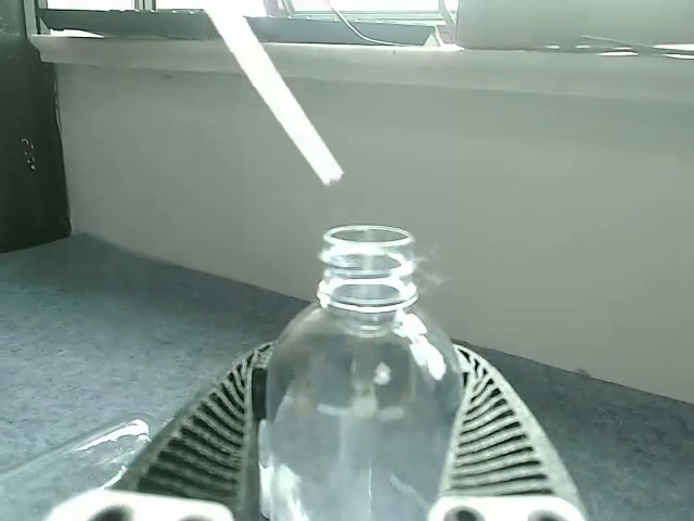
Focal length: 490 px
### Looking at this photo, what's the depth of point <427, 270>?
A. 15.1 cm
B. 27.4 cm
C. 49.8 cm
C. 49.8 cm

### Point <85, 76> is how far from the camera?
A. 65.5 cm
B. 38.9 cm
A. 65.5 cm

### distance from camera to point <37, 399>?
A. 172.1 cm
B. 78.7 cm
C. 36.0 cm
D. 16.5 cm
C. 36.0 cm

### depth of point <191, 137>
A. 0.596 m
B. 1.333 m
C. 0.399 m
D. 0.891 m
A. 0.596 m

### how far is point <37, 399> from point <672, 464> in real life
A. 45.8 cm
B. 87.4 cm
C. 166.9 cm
A. 45.8 cm

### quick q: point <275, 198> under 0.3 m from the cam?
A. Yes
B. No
B. No

